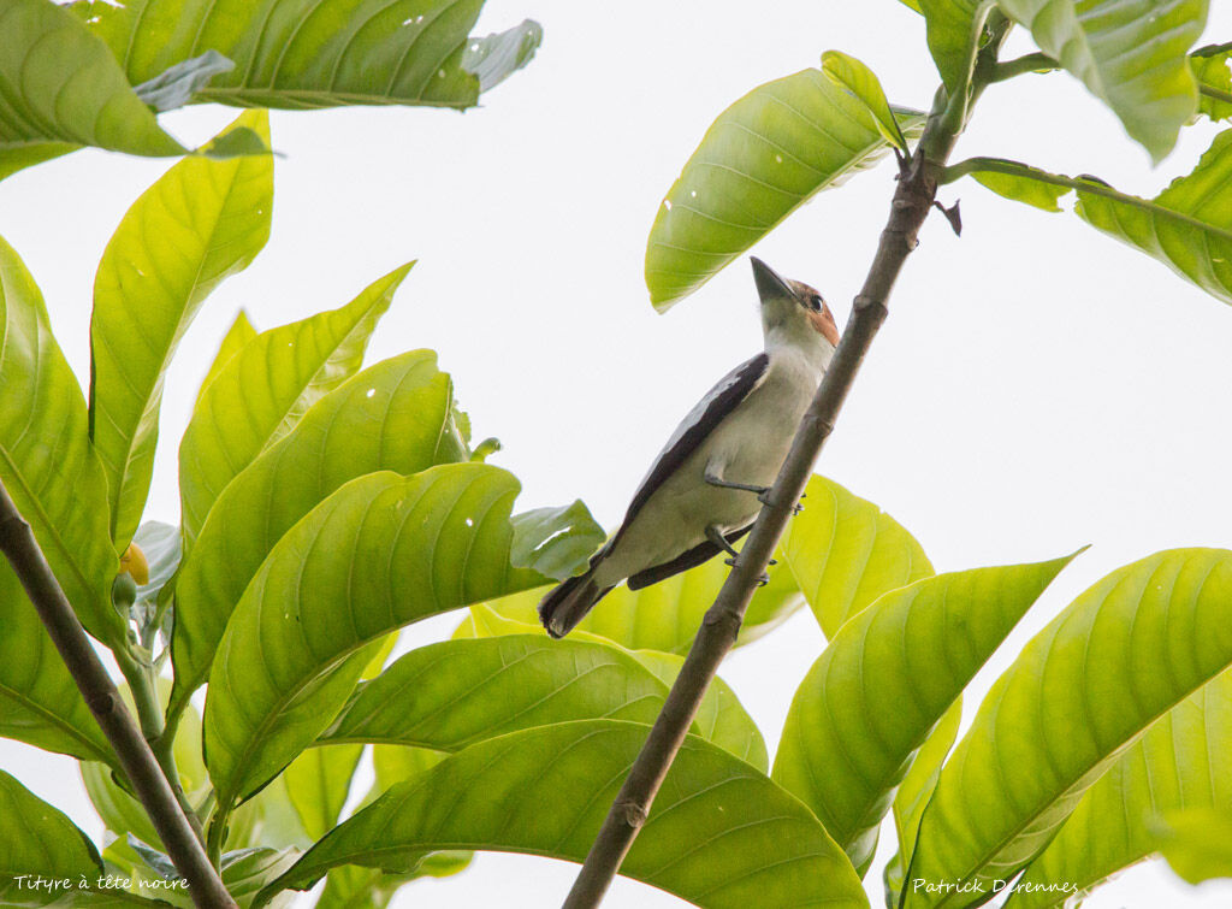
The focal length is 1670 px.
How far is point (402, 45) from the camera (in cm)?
65.5
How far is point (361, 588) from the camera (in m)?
0.714
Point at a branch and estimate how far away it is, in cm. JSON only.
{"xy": [785, 487], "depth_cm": 66.6}
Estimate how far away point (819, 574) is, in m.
0.856
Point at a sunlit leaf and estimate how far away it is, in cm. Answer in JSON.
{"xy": [576, 800], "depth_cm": 71.3}
